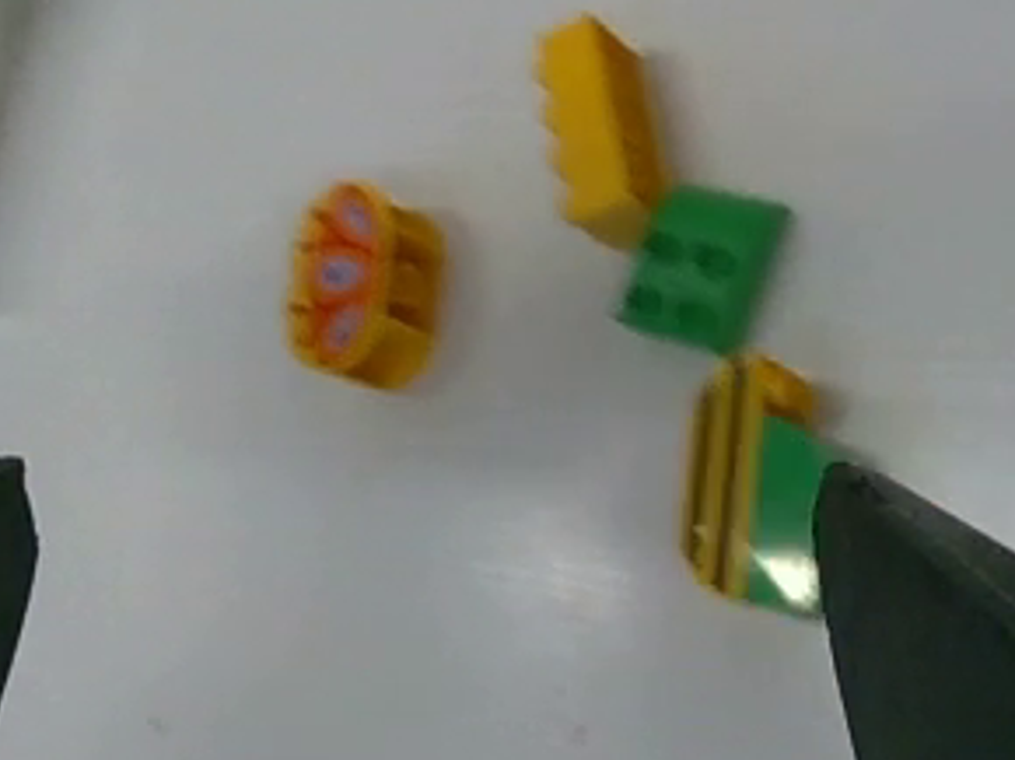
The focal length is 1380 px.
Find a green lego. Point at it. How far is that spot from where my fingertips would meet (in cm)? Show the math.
Where the fingertips would meet: at (416, 500), depth ~ 14.9 cm
Green lego: at (708, 243), depth ~ 37.9 cm
Forward = object depth - fingertip depth = 37.9 - 14.9 = 23.0 cm
Right of the fingertips ~ 7.1 cm
Down from the fingertips ~ -4.1 cm
Distance = sqrt(forward**2 + right**2 + down**2) = sqrt(23.0**2 + 7.1**2 + (-4.1)**2) = 24.4 cm
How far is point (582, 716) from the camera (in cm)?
38.6
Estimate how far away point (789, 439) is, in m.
0.341
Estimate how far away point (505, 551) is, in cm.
41.2
